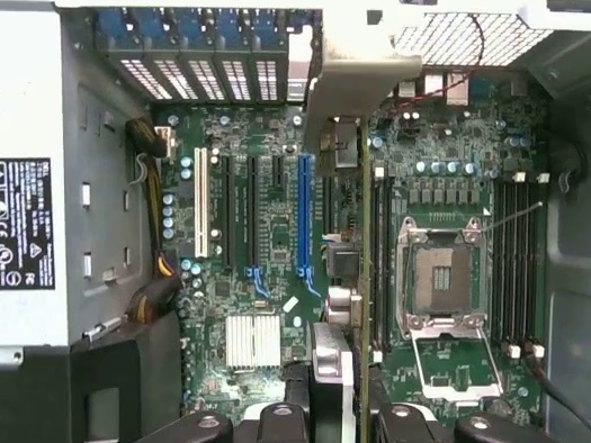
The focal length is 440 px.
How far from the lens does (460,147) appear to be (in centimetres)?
36.9

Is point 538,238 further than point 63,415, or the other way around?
point 538,238

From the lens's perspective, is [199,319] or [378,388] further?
[199,319]

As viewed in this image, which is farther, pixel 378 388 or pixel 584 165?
pixel 584 165

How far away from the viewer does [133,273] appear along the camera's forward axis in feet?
1.04

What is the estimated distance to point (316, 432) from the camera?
4.65 inches

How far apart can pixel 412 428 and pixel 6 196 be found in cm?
21.3

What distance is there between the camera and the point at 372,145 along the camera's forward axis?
362mm

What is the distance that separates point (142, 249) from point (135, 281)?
30 mm

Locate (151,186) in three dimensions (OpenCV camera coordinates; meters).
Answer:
(-0.110, -0.027, 0.344)

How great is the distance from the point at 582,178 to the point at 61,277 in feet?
1.17

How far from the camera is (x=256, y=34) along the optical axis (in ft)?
0.83

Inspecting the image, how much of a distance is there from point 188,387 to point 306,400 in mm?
271

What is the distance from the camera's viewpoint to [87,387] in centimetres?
22.3

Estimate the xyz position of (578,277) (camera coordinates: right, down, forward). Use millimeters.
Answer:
(218, 43, 332)

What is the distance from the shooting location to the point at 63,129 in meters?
0.22

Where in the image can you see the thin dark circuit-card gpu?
[365, 285]

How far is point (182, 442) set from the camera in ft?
0.29
